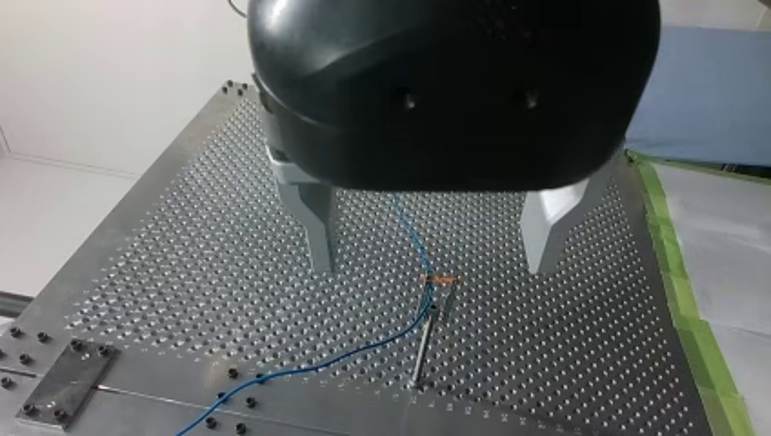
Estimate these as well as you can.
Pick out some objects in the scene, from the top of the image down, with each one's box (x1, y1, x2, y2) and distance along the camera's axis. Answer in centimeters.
metal plate: [18, 93, 709, 434]; 71.0 cm
green tape: [627, 153, 755, 436]; 64.4 cm
silver metal rod: [411, 305, 436, 389]; 58.2 cm
metal plate: [16, 342, 120, 429]; 55.0 cm

